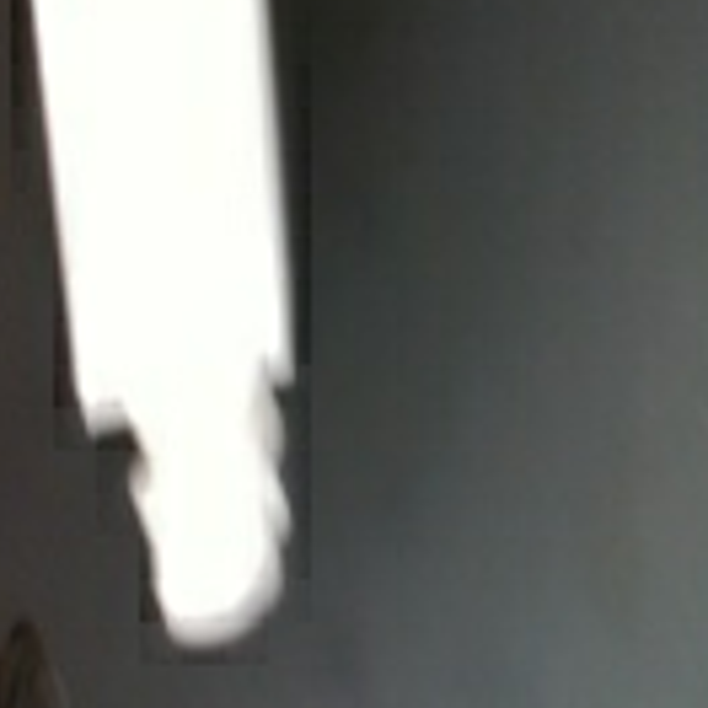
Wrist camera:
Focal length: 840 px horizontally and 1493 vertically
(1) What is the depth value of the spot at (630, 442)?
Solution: 16.6 centimeters
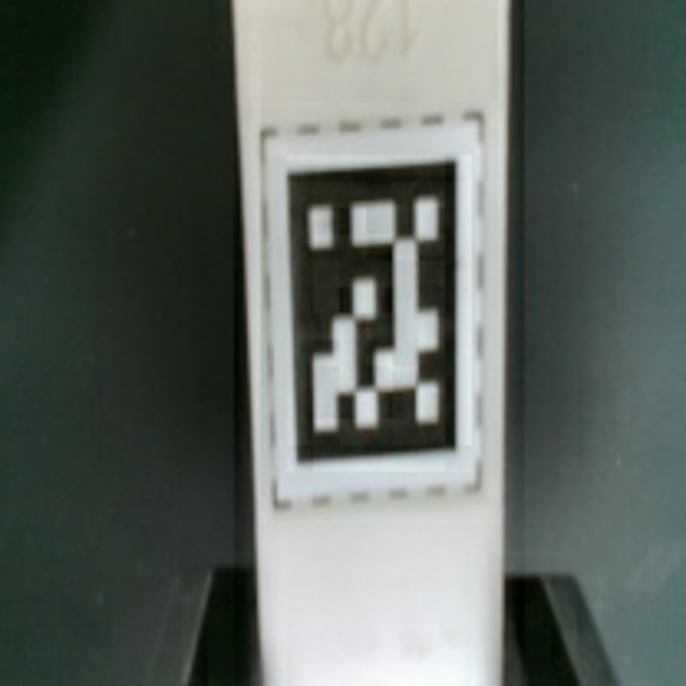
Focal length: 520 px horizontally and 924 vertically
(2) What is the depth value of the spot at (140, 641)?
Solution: 10.8 centimeters
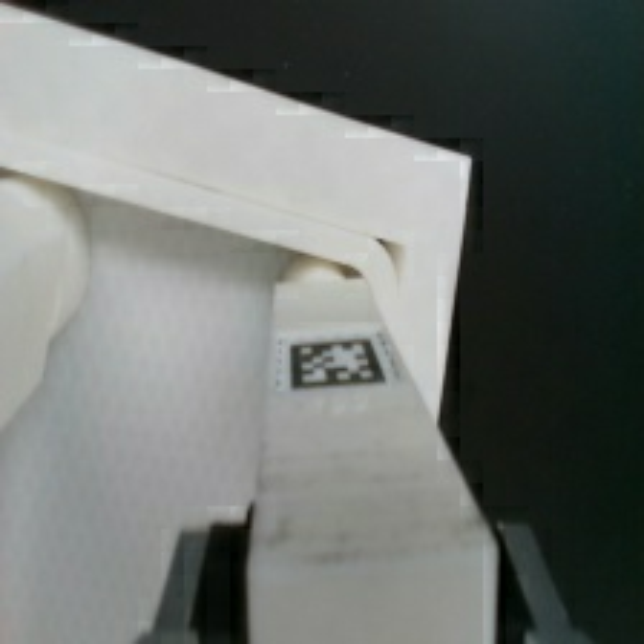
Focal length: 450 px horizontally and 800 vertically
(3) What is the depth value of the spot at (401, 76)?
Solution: 17.9 centimeters
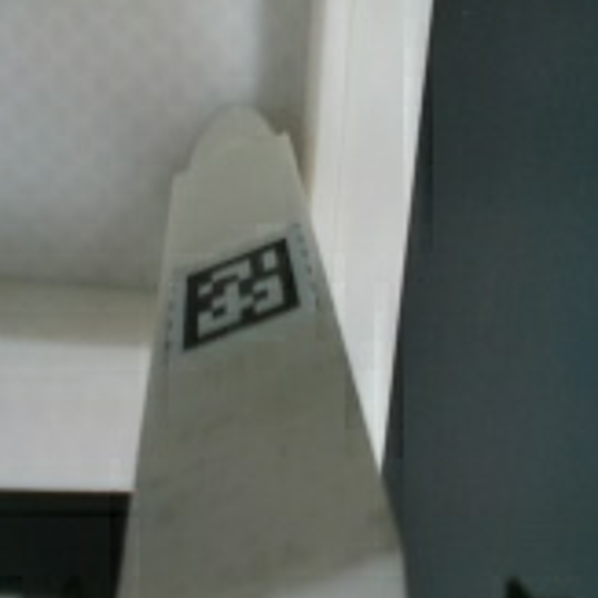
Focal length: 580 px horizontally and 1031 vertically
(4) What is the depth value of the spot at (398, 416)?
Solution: 21.5 centimeters
